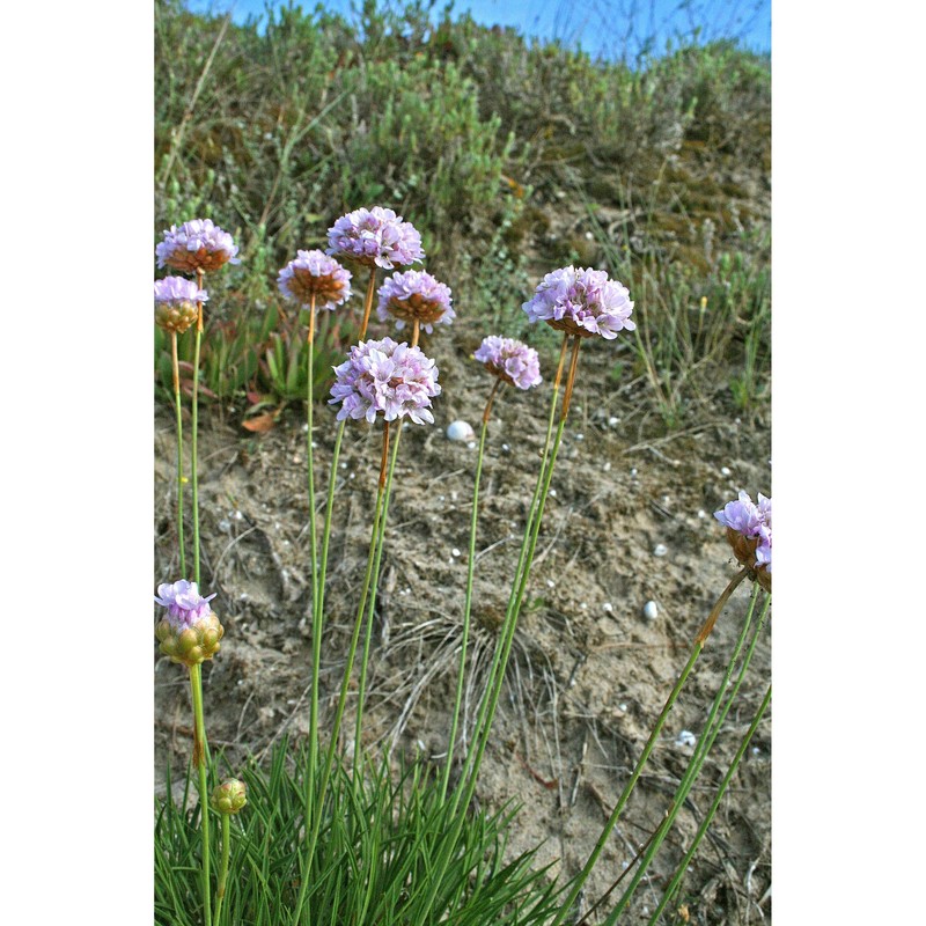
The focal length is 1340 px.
- depth of the long slender stalk at 324,567: 11.3 inches.
